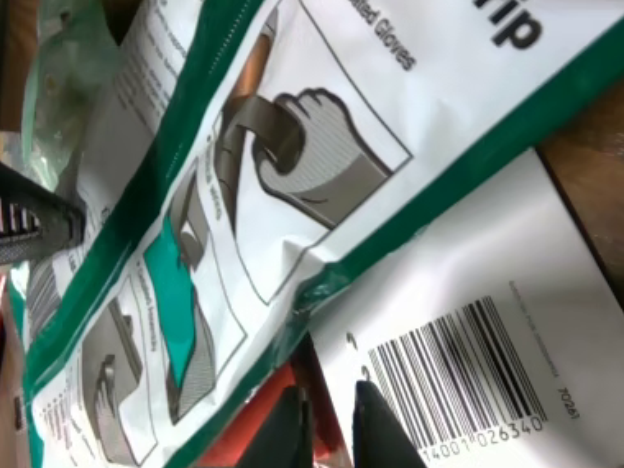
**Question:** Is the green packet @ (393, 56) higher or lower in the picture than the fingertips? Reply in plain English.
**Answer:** In the picture, the green packet @ (393, 56) appears higher than the fingertips.

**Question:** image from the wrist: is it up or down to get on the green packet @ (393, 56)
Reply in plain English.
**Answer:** Needs to go up.

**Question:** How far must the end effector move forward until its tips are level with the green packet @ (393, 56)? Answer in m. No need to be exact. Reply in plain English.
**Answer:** Still 0.04 m.

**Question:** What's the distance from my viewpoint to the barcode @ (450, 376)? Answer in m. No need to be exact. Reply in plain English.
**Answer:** It's 0.11 m away.

